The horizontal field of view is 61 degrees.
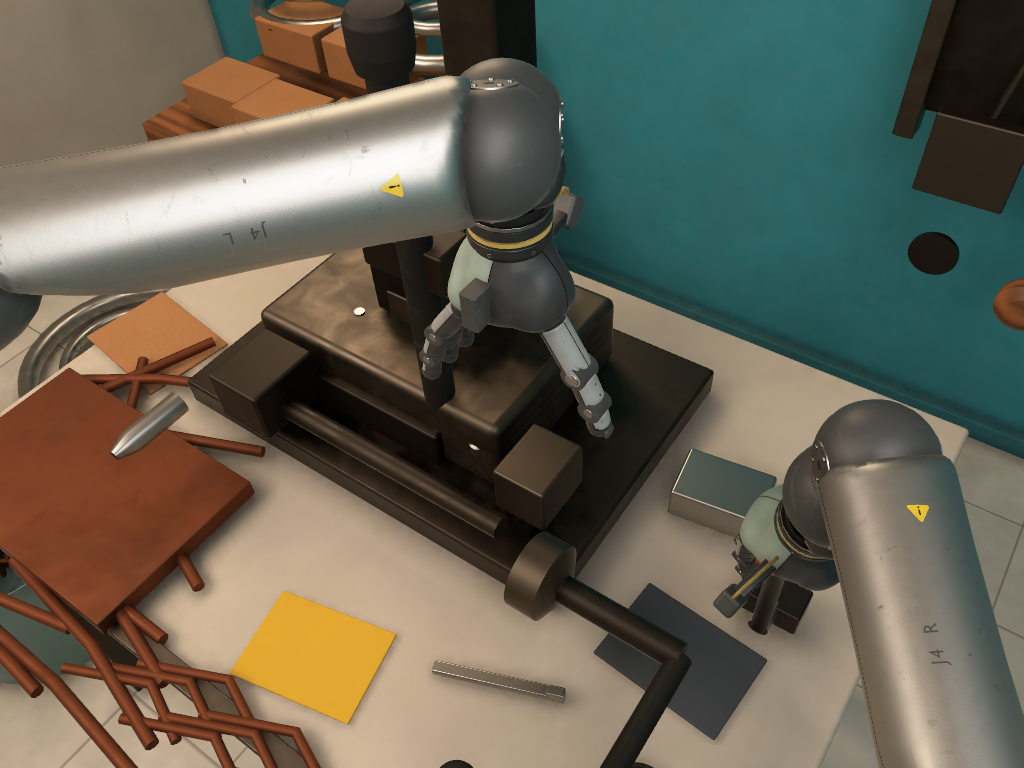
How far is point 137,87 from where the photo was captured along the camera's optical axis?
296.7 cm

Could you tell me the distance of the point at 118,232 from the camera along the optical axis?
401mm

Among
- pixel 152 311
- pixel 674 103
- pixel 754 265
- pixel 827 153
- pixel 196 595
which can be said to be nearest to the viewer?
pixel 196 595

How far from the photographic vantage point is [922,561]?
458 millimetres

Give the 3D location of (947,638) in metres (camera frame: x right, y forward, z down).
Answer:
(0.216, 0.432, 0.126)

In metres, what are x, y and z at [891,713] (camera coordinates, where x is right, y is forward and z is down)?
(0.187, 0.429, 0.162)

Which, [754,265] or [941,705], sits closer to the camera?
[941,705]

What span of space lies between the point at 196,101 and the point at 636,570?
1.888m

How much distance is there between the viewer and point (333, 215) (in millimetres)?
424

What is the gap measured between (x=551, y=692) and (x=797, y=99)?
5.008 ft

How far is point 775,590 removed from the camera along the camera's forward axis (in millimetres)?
1008

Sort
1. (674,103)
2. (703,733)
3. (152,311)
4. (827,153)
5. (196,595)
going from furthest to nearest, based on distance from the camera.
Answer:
(674,103)
(827,153)
(152,311)
(196,595)
(703,733)

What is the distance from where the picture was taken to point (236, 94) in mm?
2316

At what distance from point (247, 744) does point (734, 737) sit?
23.25 inches

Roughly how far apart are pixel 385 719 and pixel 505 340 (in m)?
0.538

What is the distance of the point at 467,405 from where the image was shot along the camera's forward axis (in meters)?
1.191

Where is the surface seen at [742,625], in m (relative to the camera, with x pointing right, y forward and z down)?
(0.303, 1.145, 0.318)

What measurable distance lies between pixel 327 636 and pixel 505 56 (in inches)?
30.74

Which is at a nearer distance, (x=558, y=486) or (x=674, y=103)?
(x=558, y=486)

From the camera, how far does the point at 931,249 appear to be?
5.403 ft

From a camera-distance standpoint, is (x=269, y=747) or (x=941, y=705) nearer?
(x=941, y=705)

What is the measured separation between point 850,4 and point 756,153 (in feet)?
1.399

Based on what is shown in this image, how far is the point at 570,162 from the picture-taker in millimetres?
2548
